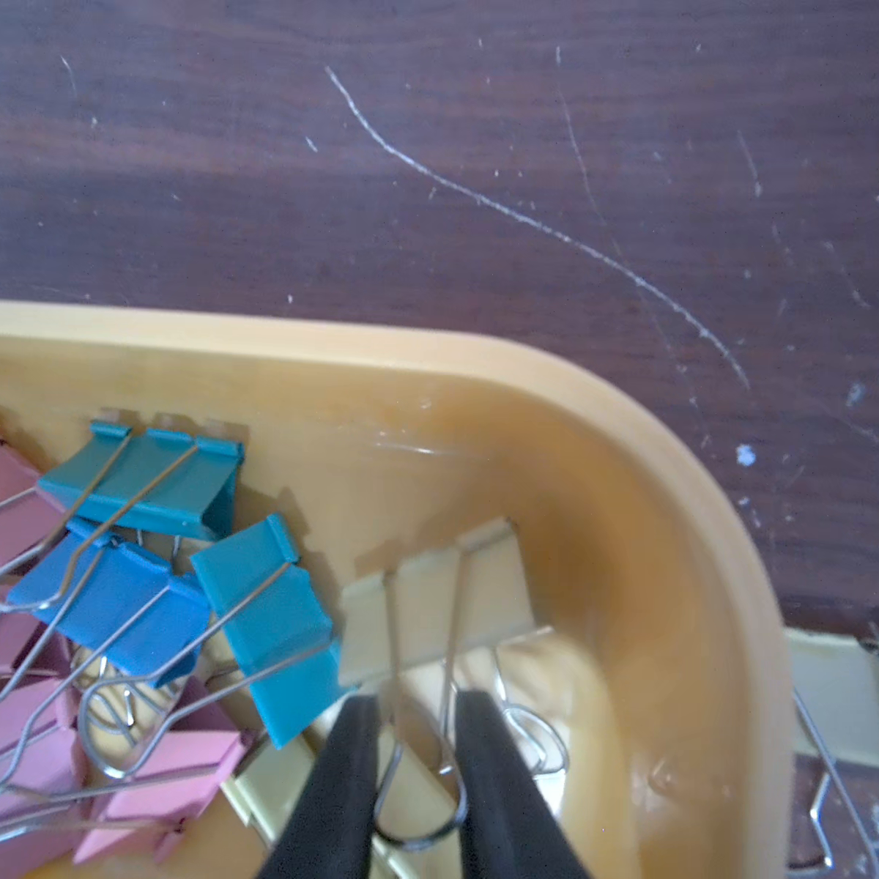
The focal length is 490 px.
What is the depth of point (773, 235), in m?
0.127
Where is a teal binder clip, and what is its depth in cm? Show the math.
Position in the image: (170, 477)
Edges: (131, 527), (148, 429)
Span in the image = √((148 − 131)² + (527 − 429)²) = 99 px
Real span ≈ 2.9 cm
Depth = focal length × real span ÷ span in the image = 490 × 2.9 ÷ 99 = 14.4 cm
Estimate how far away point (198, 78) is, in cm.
16.1
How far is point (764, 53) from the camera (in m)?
0.128
